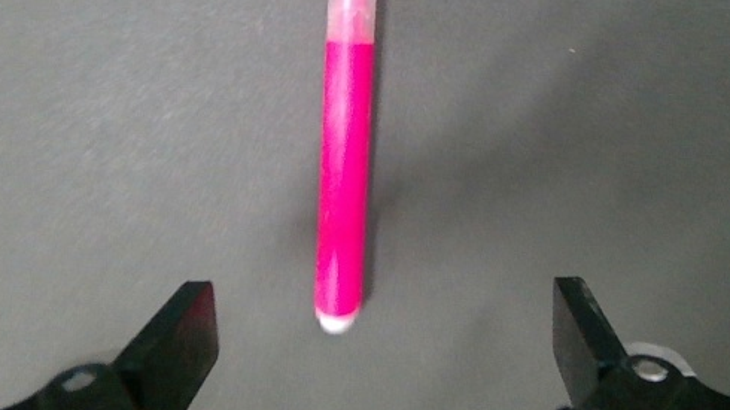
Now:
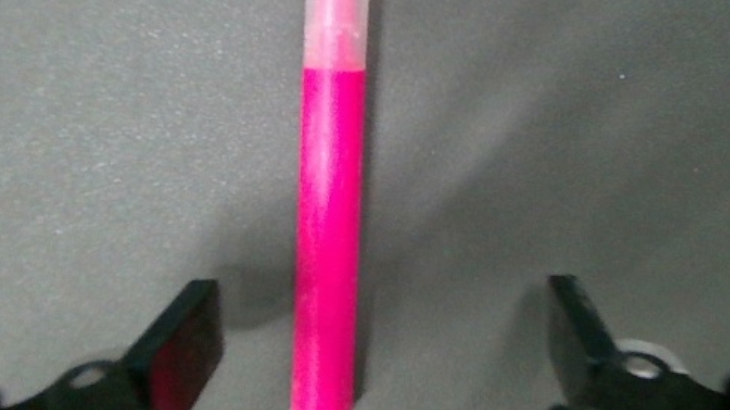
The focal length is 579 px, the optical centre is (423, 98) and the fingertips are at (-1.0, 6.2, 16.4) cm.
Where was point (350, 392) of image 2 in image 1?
[362, 290]
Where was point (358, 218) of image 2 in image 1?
[367, 155]
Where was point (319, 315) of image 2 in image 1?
[338, 226]
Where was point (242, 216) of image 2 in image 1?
[277, 156]
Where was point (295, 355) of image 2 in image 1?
[318, 264]
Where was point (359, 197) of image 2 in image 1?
[368, 139]
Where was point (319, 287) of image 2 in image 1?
[338, 206]
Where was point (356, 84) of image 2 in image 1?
[367, 53]
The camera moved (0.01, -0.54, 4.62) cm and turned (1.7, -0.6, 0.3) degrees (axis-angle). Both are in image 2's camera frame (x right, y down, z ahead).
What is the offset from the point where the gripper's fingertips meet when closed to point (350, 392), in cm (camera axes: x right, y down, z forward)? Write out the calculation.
Same point in image 1: (362, 290)
Lens distortion: small
With the camera's turn undone = (362, 290) rotated by (-1.7, 0.6, -0.3) degrees = (369, 309)
Shift in y = 309 - 392 = -83 px
Pixels from centre = 309 - 98 = 211 px
Depth = (focal length * move down - pixels from centre * move ahead) / shift = (579 * (-0.54) - 211 * 4.62) / (-83) = (-312.66 - 974.82) / (-83) = -1287.48 / (-83) = 15.5 cm
Right of the camera = (x - centre x) * depth / focal length = (350 - 423) * 15.5 / 579 = -2.0 cm
Down from the camera = (y - centre y) * depth / focal length = (392 - 98) * 15.5 / 579 = 7.9 cm
Offset = (right, down, depth) - fingertips = (-2.0, 7.9, 15.5) - (-1.0, 6.2, 16.4) = (-1.0, 1.7, -0.9) cm
Between the fingers? maybe
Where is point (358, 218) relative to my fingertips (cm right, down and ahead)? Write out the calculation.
Same point in image 1: (367, 155)
Lens distortion: small
With the camera's turn undone = (367, 155) rotated by (-1.7, 0.6, -0.3) degrees = (373, 173)
Shift in y = 173 - 218 = -45 px
Pixels from centre = 173 - 98 = 75 px
Depth = (focal length * move down - pixels from centre * move ahead) / shift = (579 * (-0.54) - 75 * 4.62) / (-45) = (-312.66 - 346.5) / (-45) = -659.16 / (-45) = 14.6 cm
Right of the camera = (x - centre x) * depth / focal length = (358 - 423) * 14.6 / 579 = -1.6 cm
Down from the camera = (y - centre y) * depth / focal length = (218 - 98) * 14.6 / 579 = 3.0 cm
Offset = (right, down, depth) - fingertips = (-1.6, 3.0, 14.6) - (-1.0, 6.2, 16.4) = (-0.6, -3.2, -1.8) cm
Between the fingers? no
